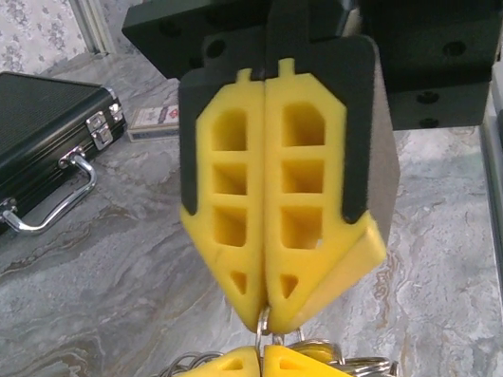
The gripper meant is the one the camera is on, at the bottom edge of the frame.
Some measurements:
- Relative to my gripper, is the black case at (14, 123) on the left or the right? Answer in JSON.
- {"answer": "left"}
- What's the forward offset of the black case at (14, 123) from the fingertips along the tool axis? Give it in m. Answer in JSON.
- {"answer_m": 0.339}
